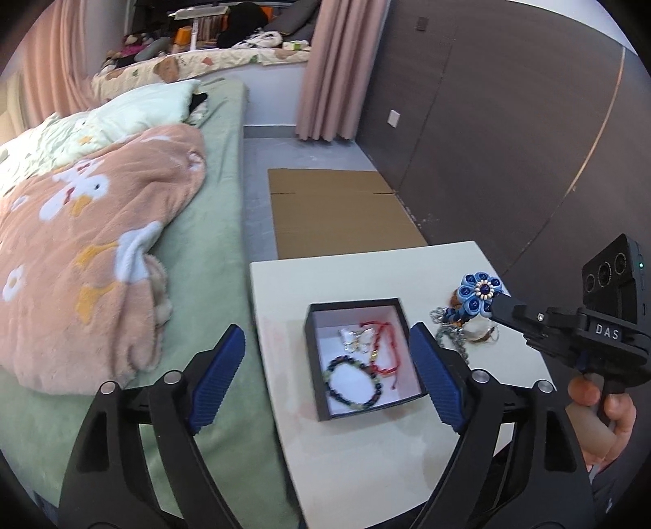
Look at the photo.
- Does the black box near (358, 358) appear deeper in the image than the white table near (366, 468)?
- Yes
- Depth estimate for point (274, 174), please. Reply in plain English.
- About 1.307 m.
- Straight-line distance, the black box near (358, 358) to the white table near (366, 468)? Reply in plain English.
- Looks like 0.136 m.
- please estimate depth for point (256, 221)
Reply in plain English.
- Close to 1.046 m.
- Tell me the distance between the camera and point (347, 134). Reply in plain English.
- 1.619 m.
- What is the Euclidean distance between point (347, 134) and point (256, 221)? Reply in plain English.
- approx 1.038 m
